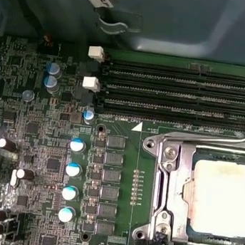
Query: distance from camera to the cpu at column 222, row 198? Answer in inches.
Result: 6.5 inches
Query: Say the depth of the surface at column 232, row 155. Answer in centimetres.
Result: 17.9 centimetres
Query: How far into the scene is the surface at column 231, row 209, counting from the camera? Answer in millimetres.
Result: 163 millimetres
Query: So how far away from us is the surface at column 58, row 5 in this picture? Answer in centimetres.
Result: 16.3 centimetres
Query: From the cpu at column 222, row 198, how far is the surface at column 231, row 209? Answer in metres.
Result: 0.008 metres
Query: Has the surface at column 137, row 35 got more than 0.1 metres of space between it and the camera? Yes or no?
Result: yes
